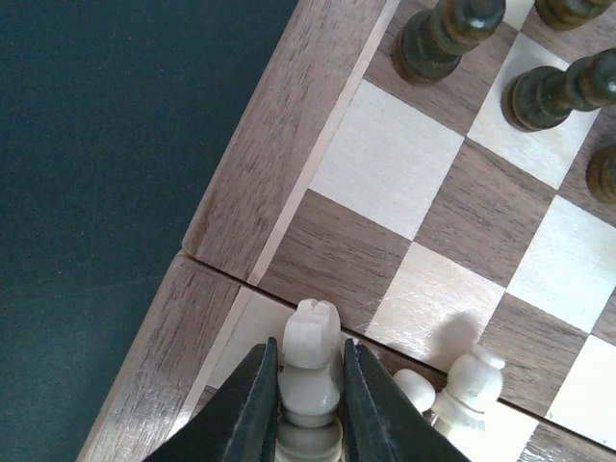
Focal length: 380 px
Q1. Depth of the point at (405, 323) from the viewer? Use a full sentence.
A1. From the viewpoint of this photo, the point at (405, 323) is 4.0in away.

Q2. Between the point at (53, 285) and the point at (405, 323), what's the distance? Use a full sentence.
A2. distance from the point at (53, 285) to the point at (405, 323) is roughly 4.1in

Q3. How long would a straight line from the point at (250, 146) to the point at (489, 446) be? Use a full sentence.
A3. The actual distance between the point at (250, 146) and the point at (489, 446) is close to 4.2in.

